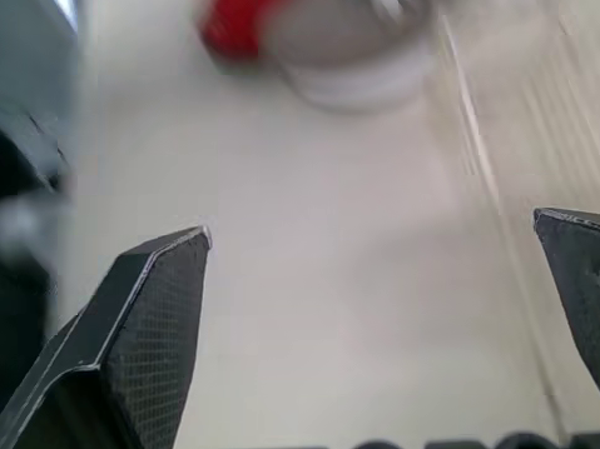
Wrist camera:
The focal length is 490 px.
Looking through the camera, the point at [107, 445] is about 6.7 cm away.
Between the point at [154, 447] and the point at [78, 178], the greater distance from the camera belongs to the point at [78, 178].
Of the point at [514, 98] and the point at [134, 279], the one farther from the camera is the point at [514, 98].
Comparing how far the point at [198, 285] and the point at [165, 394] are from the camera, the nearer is the point at [165, 394].
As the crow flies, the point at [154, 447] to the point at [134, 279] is 2.4 cm.
